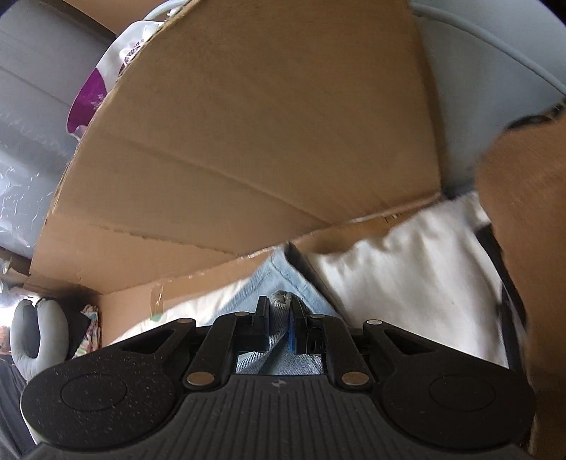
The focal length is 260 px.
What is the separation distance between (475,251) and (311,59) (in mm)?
161

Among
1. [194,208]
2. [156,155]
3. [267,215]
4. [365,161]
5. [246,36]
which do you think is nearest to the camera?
[246,36]

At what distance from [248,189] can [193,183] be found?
0.035 meters

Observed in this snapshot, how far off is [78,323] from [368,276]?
0.720 metres

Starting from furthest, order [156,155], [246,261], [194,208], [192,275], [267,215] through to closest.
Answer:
[192,275] > [246,261] > [267,215] > [194,208] > [156,155]

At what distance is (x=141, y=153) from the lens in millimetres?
115

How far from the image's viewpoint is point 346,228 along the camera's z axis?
0.236 meters

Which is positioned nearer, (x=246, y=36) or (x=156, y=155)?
(x=246, y=36)

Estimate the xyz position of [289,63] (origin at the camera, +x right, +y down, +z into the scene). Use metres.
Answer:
(0.004, -0.063, 0.078)

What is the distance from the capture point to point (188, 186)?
153 millimetres

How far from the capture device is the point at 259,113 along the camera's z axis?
10.2 centimetres

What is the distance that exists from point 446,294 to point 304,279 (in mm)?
111

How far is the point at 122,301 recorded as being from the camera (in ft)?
1.633

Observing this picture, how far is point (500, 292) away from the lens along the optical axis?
0.420 ft

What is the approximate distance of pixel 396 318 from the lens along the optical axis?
16.8 centimetres

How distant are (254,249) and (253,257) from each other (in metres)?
0.012

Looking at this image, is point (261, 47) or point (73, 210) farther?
point (73, 210)

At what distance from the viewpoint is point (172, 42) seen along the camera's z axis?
0.207 feet

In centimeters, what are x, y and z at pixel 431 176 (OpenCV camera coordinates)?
(10.7, -4.5, 15.9)

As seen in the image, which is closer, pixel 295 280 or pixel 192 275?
pixel 295 280

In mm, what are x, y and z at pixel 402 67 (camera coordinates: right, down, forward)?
(49, -68, 78)

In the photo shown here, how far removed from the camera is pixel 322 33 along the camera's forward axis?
0.066m

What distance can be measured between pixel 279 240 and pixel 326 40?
0.693ft
